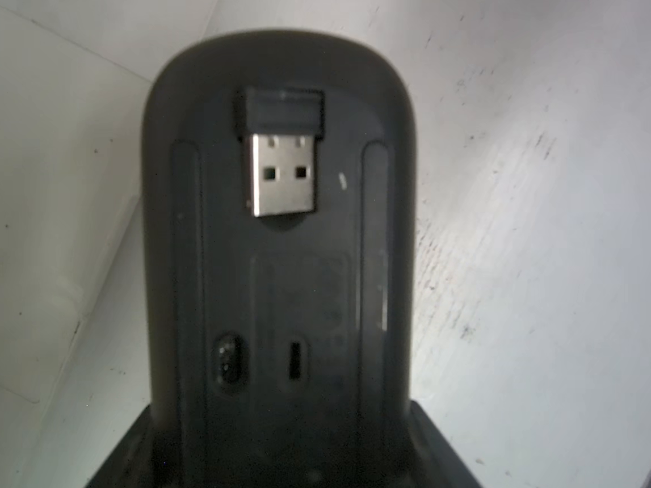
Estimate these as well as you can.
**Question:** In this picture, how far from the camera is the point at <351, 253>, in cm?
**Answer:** Close to 7.0cm.

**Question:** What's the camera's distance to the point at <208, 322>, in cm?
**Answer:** Approximately 6.7cm.

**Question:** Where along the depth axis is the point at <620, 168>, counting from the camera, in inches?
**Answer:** Close to 6.9in.

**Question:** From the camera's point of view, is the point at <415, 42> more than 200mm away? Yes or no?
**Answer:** No.

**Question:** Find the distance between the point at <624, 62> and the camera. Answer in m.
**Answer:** Roughly 0.169m.

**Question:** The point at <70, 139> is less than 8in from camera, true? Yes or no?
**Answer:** Yes.

